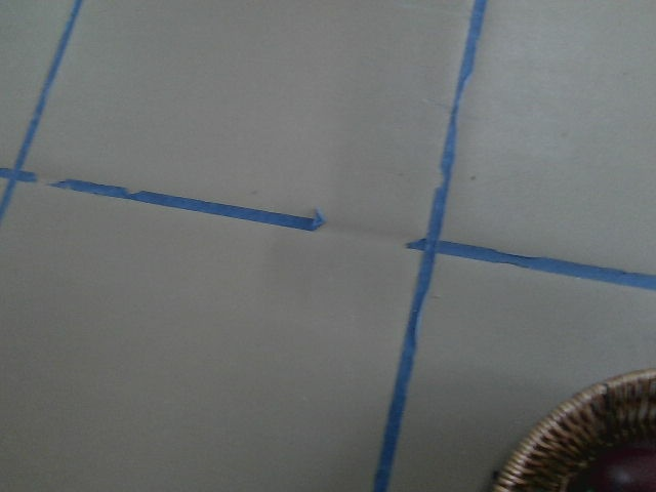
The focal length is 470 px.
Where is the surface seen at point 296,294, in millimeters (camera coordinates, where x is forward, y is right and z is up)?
(372, -26, -39)

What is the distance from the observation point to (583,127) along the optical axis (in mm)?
357

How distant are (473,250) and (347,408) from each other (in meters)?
0.148

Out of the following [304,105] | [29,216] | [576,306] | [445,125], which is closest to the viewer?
[576,306]

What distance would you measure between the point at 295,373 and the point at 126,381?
0.142 metres

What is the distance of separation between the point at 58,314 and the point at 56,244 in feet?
0.209

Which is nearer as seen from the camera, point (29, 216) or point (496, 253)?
point (496, 253)

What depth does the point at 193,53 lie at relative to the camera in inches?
17.51

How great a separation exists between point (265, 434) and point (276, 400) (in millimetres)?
25

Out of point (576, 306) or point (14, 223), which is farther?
point (14, 223)

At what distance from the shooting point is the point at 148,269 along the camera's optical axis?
403mm

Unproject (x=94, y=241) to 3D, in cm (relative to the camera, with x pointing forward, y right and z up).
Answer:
(41.9, -20.8, 0.3)

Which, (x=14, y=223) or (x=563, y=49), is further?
(x=14, y=223)

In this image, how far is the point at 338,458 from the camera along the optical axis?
1.111 feet

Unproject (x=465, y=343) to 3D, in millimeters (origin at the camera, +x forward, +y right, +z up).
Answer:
(339, 98, -71)

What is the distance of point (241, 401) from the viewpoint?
1.187 ft

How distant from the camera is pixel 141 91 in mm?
447

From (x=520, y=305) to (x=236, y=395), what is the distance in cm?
22.1

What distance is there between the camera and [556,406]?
318mm

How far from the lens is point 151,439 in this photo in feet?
1.211

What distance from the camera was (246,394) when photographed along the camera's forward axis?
1.189 ft

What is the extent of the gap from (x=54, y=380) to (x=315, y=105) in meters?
0.320

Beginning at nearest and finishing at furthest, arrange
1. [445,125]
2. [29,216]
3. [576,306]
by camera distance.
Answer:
[576,306]
[445,125]
[29,216]
